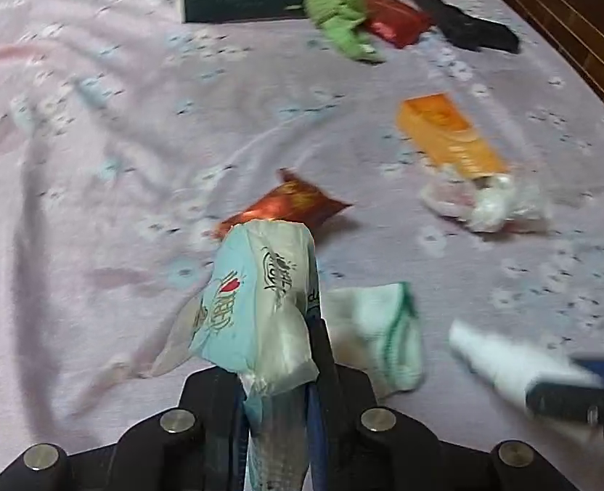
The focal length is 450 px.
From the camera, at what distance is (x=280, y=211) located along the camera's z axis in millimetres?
255

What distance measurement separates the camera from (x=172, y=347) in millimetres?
227

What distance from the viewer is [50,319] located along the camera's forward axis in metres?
0.222

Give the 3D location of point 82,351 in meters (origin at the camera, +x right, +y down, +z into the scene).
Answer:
(-0.117, 0.059, 0.215)

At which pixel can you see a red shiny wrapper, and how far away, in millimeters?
(288, 203), 256 millimeters

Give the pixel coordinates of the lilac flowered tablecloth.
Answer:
[27, 169]

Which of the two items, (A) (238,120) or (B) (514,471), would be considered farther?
(A) (238,120)

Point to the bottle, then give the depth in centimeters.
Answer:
(498, 359), 21.7 centimeters

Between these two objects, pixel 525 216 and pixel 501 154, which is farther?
pixel 501 154

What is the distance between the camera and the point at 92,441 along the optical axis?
18.7 cm

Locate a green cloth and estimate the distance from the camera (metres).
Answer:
[338, 6], 0.427 metres

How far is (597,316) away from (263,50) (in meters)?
0.382

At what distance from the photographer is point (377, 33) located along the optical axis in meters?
0.464

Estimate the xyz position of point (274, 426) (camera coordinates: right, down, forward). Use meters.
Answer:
(-0.006, 0.043, 0.099)

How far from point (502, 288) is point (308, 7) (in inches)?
14.12

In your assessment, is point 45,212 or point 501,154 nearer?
point 45,212

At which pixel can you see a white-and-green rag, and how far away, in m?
(382, 329), 0.235 m

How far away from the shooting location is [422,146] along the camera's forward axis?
347mm

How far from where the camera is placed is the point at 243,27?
17.08 inches

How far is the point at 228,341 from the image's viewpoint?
10.3cm

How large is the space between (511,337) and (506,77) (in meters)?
0.341

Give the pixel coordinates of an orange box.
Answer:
[450,134]

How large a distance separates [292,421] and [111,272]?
0.186 meters
